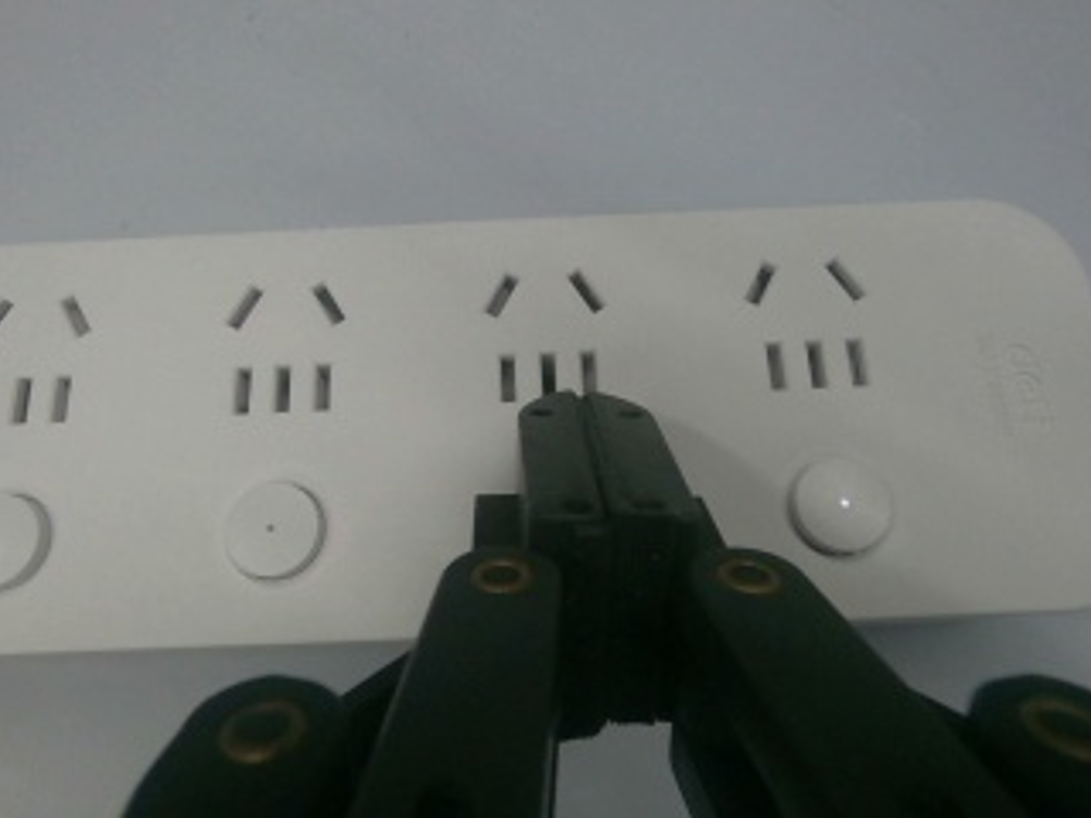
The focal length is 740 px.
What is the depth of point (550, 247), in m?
0.123
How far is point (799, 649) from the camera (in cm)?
6.1
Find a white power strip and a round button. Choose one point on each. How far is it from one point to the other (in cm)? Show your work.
White power strip: pixel (175, 434), depth ≈ 11.5 cm
Round button: pixel (840, 502), depth ≈ 10.9 cm
Offset across the image ≈ 10.1 cm
Depth offset = 11.5 - 10.9 = 0.6 cm
Distance = sqrt(offset across the image^2 + depth offset^2) = sqrt(10.1^2 + 0.6^2) = 10.1 cm
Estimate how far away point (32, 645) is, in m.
0.107
